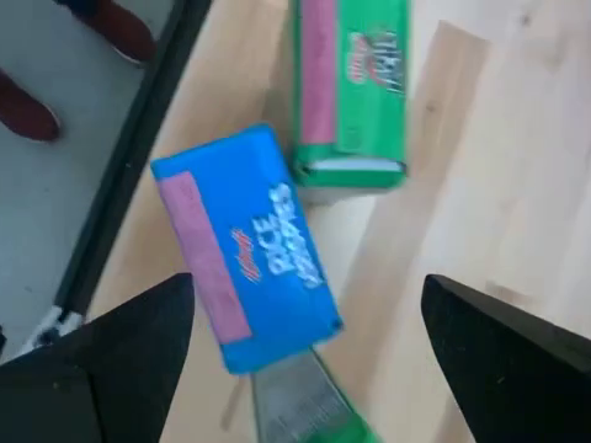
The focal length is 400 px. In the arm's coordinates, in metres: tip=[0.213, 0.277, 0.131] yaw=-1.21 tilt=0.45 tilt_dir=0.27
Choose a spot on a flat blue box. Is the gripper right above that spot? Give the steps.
Flat blue box: at (244, 265)
Where the gripper would land: (303, 286)
Gap right in the image ≈ -0.018 m
Gap up in the image ≈ 0.006 m
Image right, in the arm's axes = (cos(yaw), sin(yaw)) = (cos(-1.21), sin(-1.21)) = (0.353, -0.936)
Image up, in the arm's axes = (-sin(yaw), cos(yaw)) = (0.936, 0.353)
Move = gap right × image right + gap up × image up = -0.018 × (0.353, -0.936) + 0.006 × (0.936, 0.353) = (-0.001, 0.019) m
Target = tip + move = (0.213, 0.277) + (-0.001, 0.019) = (0.212, 0.296) m
Distance to move = √((-0.001)² + 0.019²) = 0.019 m
Lined up (within 0.02 m)? 0.019 < 0.02, so yes
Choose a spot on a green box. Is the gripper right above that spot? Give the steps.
Green box: at (351, 87)
Where the gripper would land: (303, 286)
Gap right in the image ≈ 0.015 m
Gap up in the image ≈ 0.062 m
Image right, in the arm's axes = (cos(yaw), sin(yaw)) = (cos(-1.21), sin(-1.21)) = (0.353, -0.936)
Image up, in the arm's axes = (-sin(yaw), cos(yaw)) = (0.936, 0.353)
Move = gap right × image right + gap up × image up = 0.015 × (0.353, -0.936) + 0.062 × (0.936, 0.353) = (0.063, 0.008) m
Target = tip + move = (0.213, 0.277) + (0.063, 0.008) = (0.276, 0.285) m
Distance to move = √(0.063² + 0.008²) = 0.064 m
Lined up (within 0.02 m)? 0.064 ≥ 0.02, so no
